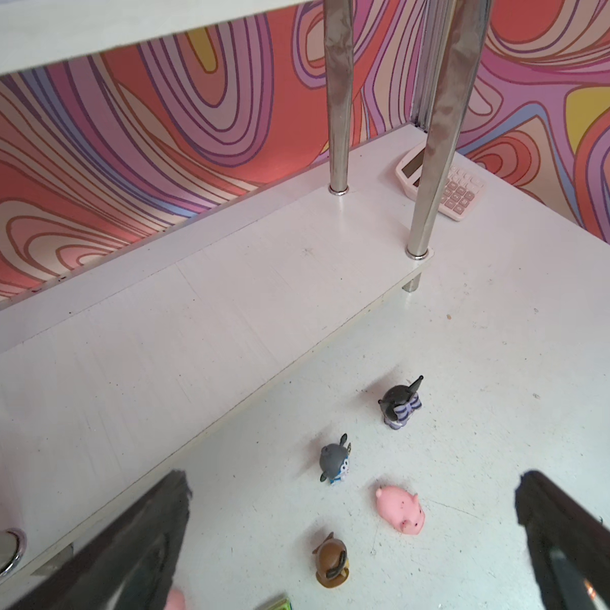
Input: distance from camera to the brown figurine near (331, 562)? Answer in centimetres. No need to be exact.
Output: About 27 centimetres
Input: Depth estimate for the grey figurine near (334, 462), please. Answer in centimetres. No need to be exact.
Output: About 32 centimetres
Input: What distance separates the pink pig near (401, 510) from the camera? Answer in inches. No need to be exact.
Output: About 12 inches
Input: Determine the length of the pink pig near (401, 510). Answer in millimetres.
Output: About 47 millimetres
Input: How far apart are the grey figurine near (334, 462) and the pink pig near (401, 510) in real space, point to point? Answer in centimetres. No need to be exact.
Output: About 7 centimetres
